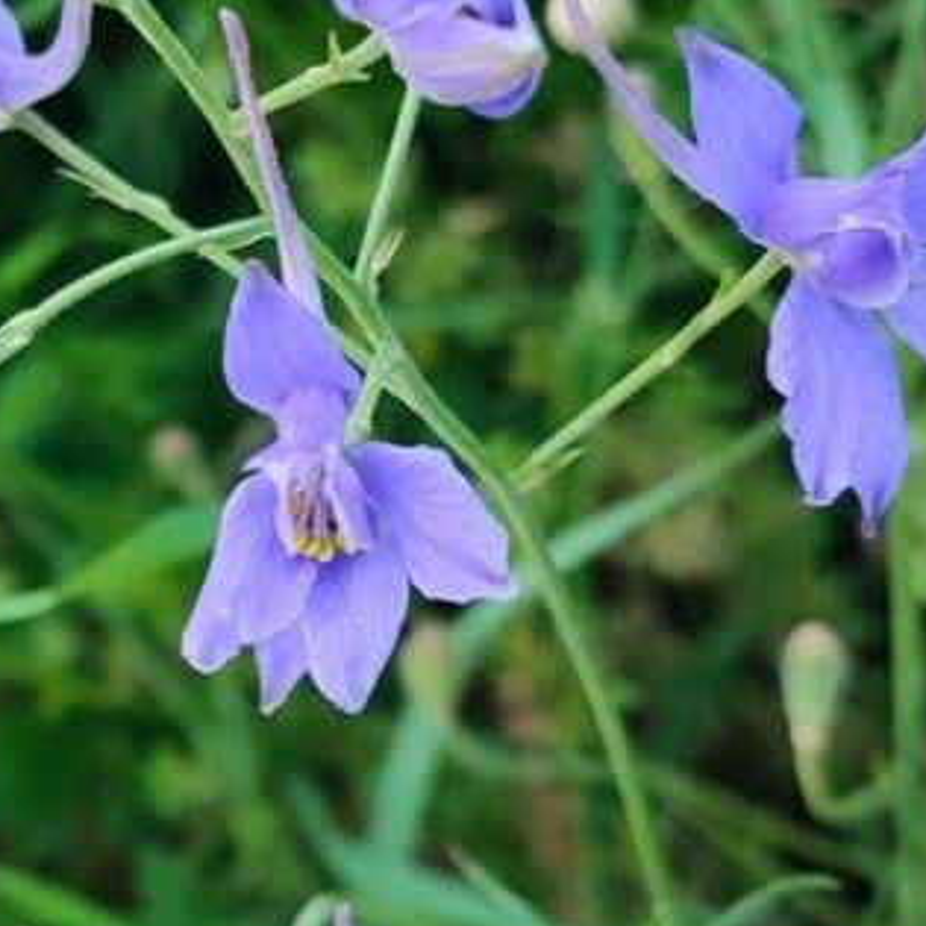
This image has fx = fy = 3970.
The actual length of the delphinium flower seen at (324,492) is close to 0.035 m.
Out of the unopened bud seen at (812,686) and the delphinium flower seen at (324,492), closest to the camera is the delphinium flower.
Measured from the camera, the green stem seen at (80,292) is 0.200 m away.
